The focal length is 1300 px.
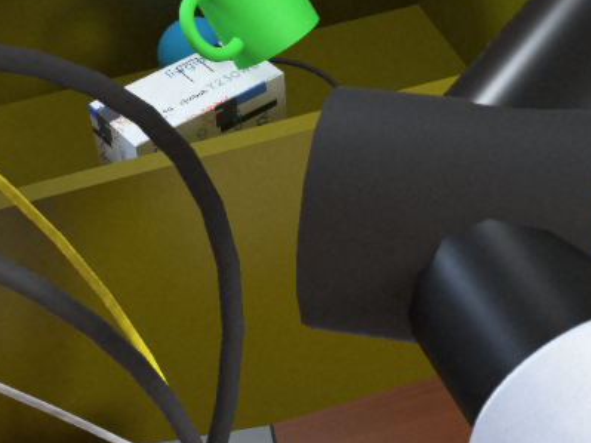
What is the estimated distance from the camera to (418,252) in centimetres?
35.7

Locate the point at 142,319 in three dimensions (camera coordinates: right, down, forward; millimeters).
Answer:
(-83, 53, 699)

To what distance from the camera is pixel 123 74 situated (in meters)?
1.065

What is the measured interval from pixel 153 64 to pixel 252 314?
400mm

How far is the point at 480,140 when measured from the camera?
36.2cm

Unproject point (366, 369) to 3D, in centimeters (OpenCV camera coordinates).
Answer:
(4.3, 9.0, 79.0)

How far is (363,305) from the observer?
0.369m

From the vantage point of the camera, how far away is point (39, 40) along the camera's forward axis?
1018 millimetres

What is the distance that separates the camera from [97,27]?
1.028 metres

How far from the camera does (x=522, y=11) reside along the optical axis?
416 millimetres

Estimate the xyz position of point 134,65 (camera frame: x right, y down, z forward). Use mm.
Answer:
(-133, -128, 1063)

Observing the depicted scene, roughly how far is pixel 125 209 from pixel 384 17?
519 millimetres

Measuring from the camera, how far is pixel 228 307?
1.832ft

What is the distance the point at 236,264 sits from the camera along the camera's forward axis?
1.802 feet
